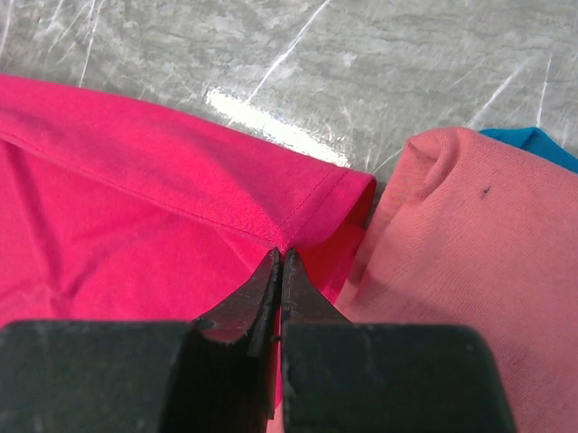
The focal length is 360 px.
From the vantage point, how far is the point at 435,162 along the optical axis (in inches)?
5.76

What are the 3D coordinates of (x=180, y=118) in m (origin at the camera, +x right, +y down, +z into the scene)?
(-0.074, -0.061, 0.224)

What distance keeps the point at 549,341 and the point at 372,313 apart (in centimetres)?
6.8

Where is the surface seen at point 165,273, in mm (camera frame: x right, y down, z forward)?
(-94, 42, 254)

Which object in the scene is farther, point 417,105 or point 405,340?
point 417,105

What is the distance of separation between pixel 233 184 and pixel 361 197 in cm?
6.5

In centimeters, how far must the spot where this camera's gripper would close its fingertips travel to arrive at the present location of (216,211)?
4.9

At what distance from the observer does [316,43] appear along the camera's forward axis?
216 mm

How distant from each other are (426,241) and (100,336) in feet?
0.441

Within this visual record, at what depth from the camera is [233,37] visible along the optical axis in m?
0.236

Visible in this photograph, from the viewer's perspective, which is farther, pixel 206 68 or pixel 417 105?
pixel 206 68

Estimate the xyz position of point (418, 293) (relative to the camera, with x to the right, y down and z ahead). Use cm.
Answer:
(5.2, 3.4, 15.0)

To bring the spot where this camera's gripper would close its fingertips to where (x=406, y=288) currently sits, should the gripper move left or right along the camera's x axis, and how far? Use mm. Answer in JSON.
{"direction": "right", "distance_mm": 53}

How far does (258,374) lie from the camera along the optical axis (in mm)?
61

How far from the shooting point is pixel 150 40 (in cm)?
26.0

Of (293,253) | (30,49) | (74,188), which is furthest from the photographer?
(30,49)

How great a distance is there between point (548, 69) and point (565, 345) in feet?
0.429

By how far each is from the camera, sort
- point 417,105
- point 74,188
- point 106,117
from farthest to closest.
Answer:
point 74,188 > point 106,117 > point 417,105

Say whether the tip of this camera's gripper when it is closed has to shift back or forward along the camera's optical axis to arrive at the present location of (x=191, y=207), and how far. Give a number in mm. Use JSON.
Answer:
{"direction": "forward", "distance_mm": 36}

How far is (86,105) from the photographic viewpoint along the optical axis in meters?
0.239

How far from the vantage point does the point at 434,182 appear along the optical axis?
144 mm

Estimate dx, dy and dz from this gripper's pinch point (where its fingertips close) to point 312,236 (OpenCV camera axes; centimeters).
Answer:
(1.3, -0.9, 0.5)

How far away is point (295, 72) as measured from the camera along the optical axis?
0.724 feet

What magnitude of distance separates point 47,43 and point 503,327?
1.263 feet

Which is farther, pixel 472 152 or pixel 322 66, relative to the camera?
pixel 322 66

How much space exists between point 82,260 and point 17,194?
0.297 ft

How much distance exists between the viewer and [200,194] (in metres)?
0.186
